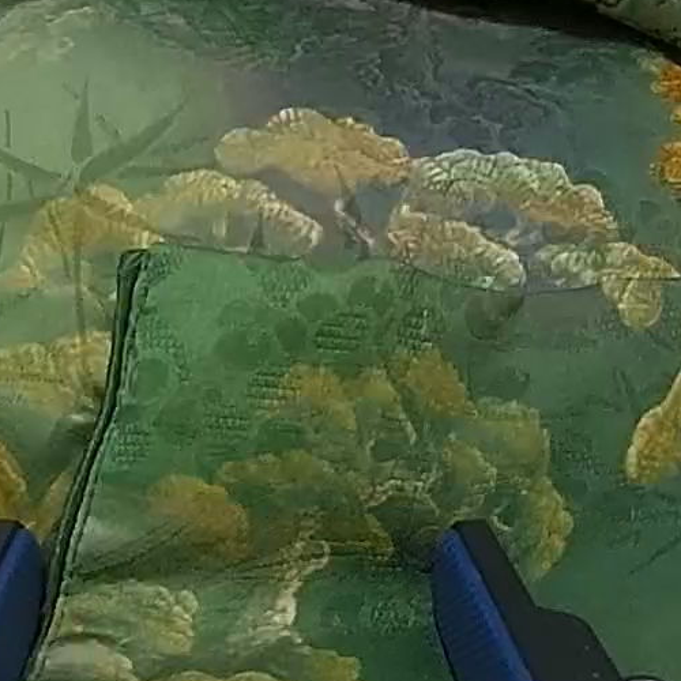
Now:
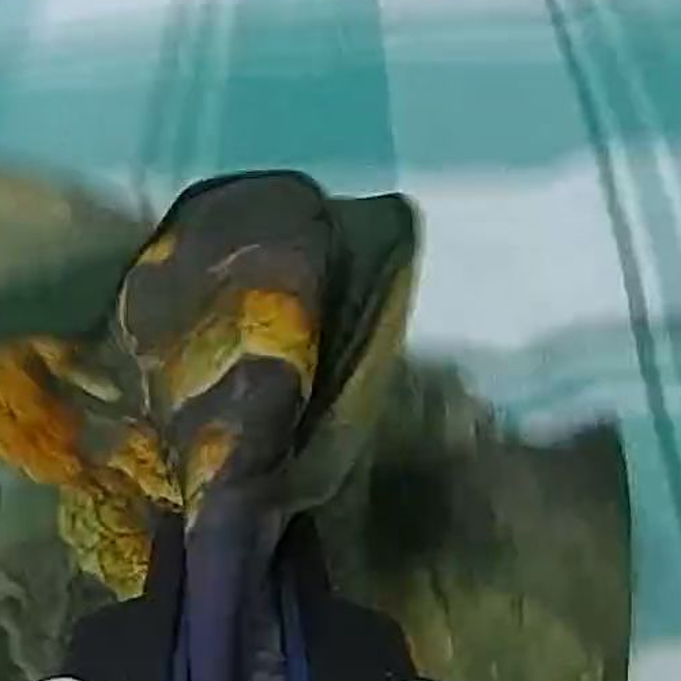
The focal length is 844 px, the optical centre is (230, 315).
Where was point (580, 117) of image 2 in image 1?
out of view
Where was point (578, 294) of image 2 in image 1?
out of view
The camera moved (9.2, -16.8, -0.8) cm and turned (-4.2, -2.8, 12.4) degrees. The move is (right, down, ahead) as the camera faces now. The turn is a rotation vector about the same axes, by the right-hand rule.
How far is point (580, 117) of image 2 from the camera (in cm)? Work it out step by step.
Match in image 1: out of view, so can't triangulate
Depth by eye ~ 28.3 cm
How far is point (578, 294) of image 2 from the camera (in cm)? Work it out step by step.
Match in image 1: out of view, so can't triangulate
Depth by eye ~ 24.0 cm
